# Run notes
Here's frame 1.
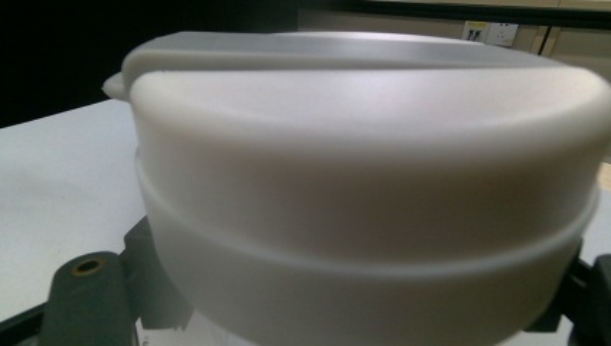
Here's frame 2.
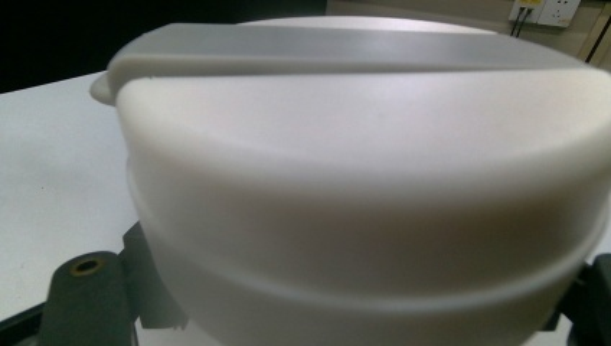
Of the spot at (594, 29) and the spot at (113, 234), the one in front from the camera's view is the spot at (113, 234).
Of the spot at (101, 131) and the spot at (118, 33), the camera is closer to the spot at (101, 131).
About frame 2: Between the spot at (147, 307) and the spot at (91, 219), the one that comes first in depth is the spot at (147, 307).
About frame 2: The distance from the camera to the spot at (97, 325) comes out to 0.049 m.
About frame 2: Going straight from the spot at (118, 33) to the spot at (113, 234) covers 0.717 m.
